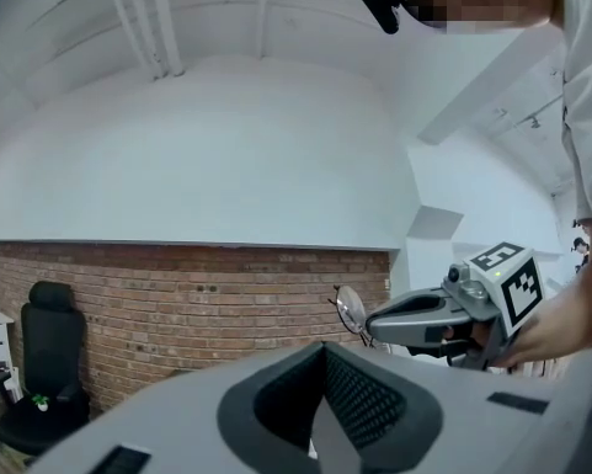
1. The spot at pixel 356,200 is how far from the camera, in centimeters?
103.4 cm.
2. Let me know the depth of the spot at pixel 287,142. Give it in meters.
1.070 m.
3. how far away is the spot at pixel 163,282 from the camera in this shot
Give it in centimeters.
92.0 cm.
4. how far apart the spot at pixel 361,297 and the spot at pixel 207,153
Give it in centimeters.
123.3 cm.
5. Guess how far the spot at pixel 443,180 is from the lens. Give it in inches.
36.4 in.
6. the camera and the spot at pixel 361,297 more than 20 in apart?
Yes.
